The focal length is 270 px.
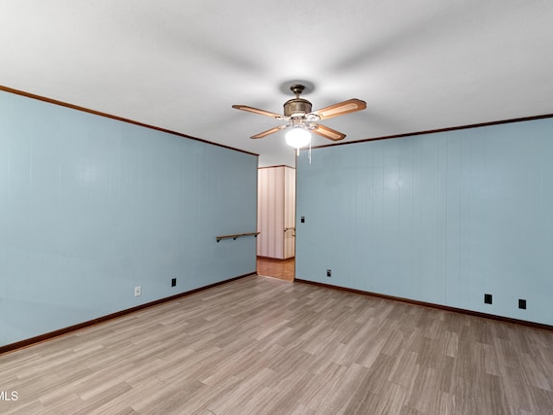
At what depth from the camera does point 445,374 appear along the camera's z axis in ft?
7.40

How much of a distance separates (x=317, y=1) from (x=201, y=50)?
865 millimetres

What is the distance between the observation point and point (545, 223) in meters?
3.12

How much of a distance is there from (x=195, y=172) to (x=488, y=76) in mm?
3697

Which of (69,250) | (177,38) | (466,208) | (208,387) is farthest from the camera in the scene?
(466,208)

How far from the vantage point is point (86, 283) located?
3.06 metres

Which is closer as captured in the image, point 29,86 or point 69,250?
point 29,86

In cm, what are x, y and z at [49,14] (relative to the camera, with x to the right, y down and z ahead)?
(-130, -110, 155)

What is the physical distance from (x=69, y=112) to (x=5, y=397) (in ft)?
8.49

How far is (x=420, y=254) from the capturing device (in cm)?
388

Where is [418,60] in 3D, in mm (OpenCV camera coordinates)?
(1039, -1073, 1972)

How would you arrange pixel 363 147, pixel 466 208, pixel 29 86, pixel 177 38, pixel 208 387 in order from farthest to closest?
1. pixel 363 147
2. pixel 466 208
3. pixel 29 86
4. pixel 208 387
5. pixel 177 38

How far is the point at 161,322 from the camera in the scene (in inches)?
127

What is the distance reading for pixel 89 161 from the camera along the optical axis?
3080 mm

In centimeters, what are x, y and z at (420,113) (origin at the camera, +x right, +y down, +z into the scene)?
(165, -108, 309)

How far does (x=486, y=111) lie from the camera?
299 centimetres

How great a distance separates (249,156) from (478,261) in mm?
4032

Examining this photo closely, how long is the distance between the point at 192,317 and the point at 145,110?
253 cm

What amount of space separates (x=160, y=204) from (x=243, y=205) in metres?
1.74

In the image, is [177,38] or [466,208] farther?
[466,208]

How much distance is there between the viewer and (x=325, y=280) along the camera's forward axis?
477 centimetres

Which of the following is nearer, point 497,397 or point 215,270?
point 497,397

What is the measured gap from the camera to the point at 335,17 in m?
1.53
